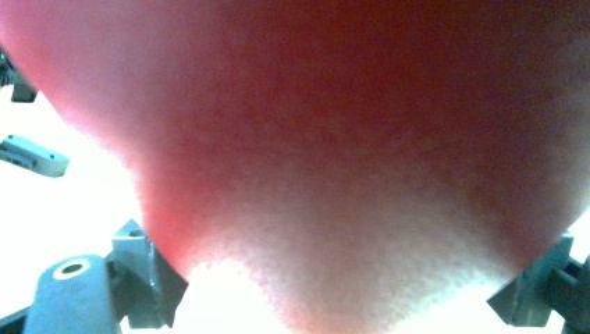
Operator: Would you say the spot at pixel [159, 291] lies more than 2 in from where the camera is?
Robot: yes
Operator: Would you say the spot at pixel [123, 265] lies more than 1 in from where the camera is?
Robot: yes
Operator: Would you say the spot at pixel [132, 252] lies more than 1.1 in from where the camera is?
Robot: yes
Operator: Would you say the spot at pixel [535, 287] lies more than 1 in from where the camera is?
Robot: yes
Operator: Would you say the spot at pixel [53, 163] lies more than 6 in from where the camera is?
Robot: yes
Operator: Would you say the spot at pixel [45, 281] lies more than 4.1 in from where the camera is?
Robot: no
